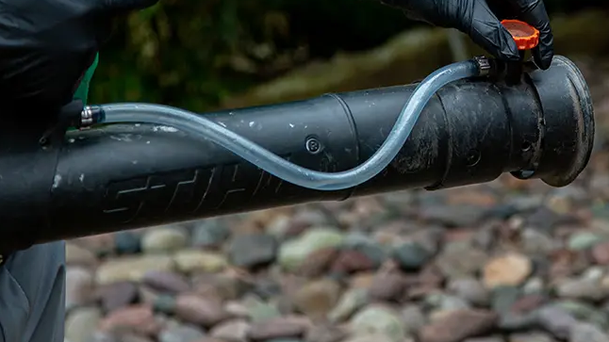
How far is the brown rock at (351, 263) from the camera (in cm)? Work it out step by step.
Edge pixels: (331, 270), (376, 261)
Physical span ≈ 13.7 cm
Span in pixels = √((376 - 331)² + (270 - 261)²) = 46 px
Focal length ≈ 1230 px
Depth = focal length × physical span / span in pixels = 1230 × 13.7 / 46 = 366.3 cm
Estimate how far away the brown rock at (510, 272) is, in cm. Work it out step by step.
Edge pixels: (482, 270), (531, 270)
Physical span ≈ 14.1 cm
Span in pixels = 531 - 482 = 49 px
Depth = focal length × physical span / span in pixels = 1230 × 14.1 / 49 = 353.9 cm
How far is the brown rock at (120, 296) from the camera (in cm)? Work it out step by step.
Edge pixels: (100, 301), (138, 288)
Physical span ≈ 11.2 cm
Span in pixels = √((138 - 100)² + (301 - 288)²) = 40 px
Depth = focal length × physical span / span in pixels = 1230 × 11.2 / 40 = 344.4 cm
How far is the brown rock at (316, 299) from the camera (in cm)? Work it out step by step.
Edge pixels: (293, 297), (339, 297)
Physical span ≈ 12.8 cm
Span in pixels = 339 - 293 = 46 px
Depth = focal length × physical span / span in pixels = 1230 × 12.8 / 46 = 342.3 cm
